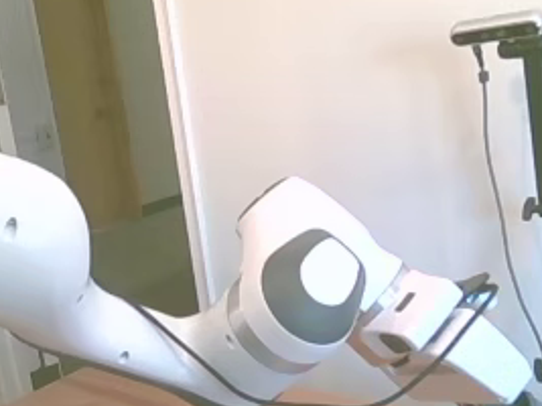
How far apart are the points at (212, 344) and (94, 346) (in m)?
0.100
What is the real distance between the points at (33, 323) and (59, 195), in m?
0.091
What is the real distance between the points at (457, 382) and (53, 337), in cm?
33.2
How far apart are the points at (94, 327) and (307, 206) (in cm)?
20.9
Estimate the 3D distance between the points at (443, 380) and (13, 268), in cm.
38.5
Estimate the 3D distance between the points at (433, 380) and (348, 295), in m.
0.154
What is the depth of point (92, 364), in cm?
62.2
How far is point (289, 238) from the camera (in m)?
0.636
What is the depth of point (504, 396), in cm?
62.0
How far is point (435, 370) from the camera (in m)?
0.690
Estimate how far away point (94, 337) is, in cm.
59.9
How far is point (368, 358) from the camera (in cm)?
70.1
